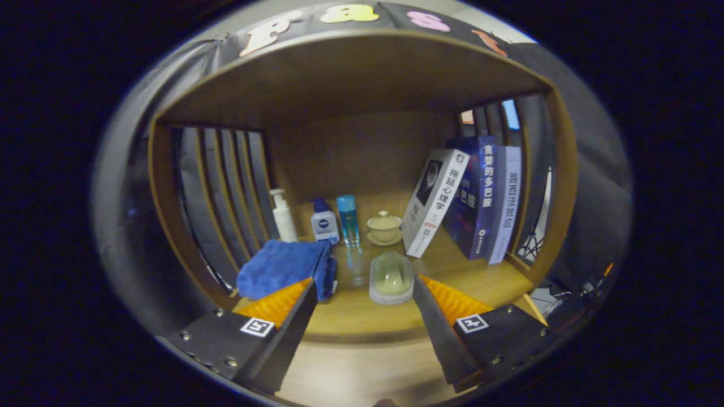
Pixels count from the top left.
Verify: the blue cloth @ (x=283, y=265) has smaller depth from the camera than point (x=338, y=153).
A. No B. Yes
B
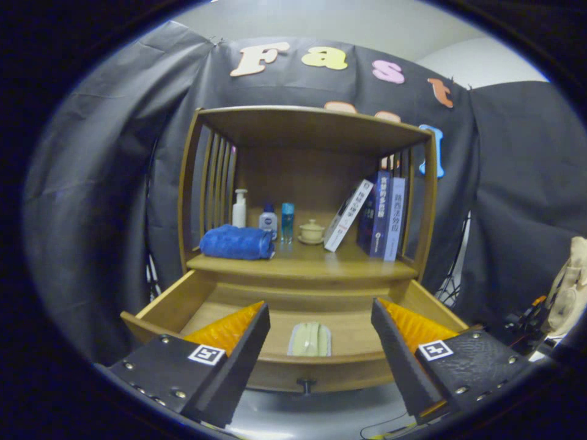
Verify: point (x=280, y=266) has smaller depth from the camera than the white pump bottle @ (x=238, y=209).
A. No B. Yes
B
